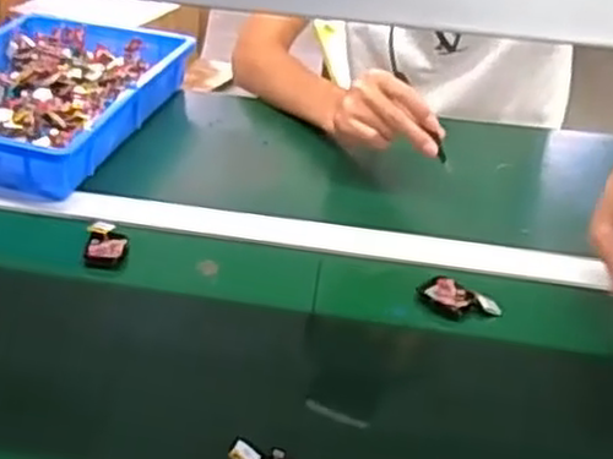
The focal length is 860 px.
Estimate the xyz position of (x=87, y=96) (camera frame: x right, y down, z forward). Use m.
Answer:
(-0.254, -0.156, 0.978)

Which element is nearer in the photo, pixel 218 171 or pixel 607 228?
pixel 607 228

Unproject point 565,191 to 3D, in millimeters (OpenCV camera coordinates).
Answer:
(328, -48, 1136)

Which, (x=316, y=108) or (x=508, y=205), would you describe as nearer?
(x=316, y=108)

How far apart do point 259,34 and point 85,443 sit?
2.133 ft

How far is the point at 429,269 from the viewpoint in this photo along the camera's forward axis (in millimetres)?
787

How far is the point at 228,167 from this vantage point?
3.115 feet

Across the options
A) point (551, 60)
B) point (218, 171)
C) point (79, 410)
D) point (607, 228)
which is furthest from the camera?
point (551, 60)

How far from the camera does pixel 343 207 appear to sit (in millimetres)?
989

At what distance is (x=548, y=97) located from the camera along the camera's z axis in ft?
3.785

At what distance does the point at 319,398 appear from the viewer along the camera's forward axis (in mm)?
1161

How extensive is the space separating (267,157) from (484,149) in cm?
35.5

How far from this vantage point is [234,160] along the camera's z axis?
0.949 m

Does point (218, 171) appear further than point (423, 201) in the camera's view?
No

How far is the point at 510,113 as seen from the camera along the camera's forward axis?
1.138 metres

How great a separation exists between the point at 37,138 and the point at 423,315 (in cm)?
43.5

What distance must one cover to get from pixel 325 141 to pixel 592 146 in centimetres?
36.5

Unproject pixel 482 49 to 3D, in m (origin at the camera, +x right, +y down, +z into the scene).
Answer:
(0.222, -0.229, 1.121)

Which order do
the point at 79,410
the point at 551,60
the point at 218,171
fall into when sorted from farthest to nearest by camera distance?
the point at 551,60 → the point at 218,171 → the point at 79,410

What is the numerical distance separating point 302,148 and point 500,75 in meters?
0.288

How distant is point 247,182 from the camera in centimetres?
95.6

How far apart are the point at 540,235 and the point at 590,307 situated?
1.251ft

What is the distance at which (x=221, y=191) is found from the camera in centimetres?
95.5
